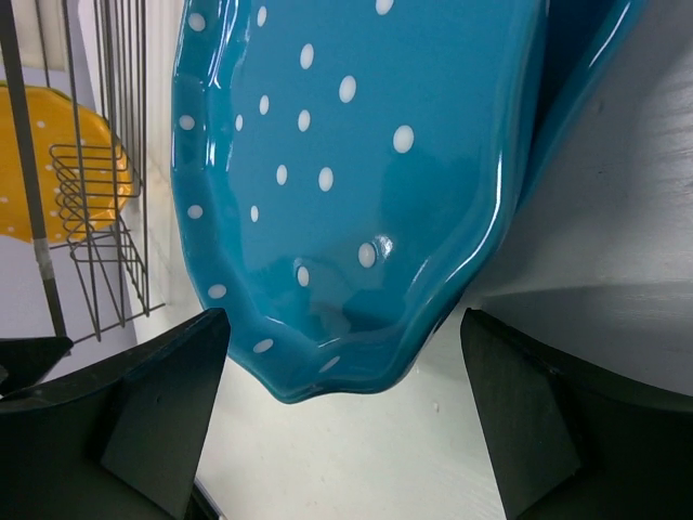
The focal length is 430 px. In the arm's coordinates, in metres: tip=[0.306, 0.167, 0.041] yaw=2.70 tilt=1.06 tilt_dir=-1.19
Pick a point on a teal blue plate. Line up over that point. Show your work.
Teal blue plate: at (314, 124)
Spot straight below the gripper: (345, 317)
Gap right in the image ≈ -0.024 m
Gap up in the image ≈ 0.066 m
Image right, in the arm's axes = (cos(yaw), sin(yaw)) = (cos(2.70), sin(2.70)) = (-0.904, 0.427)
Image up, in the arm's axes = (-sin(yaw), cos(yaw)) = (-0.427, -0.904)
Move = gap right · image right + gap up · image up = -0.024 · (-0.904, 0.427) + 0.066 · (-0.427, -0.904) = (-0.006, -0.070) m
New position = tip + move = (0.306, 0.167) + (-0.006, -0.070) = (0.300, 0.097) m
Length of the move = √((-0.006)² + (-0.070)²) = 0.070 m
Lined up already (within 0.02 m)? 0.070 ≥ 0.02, so no
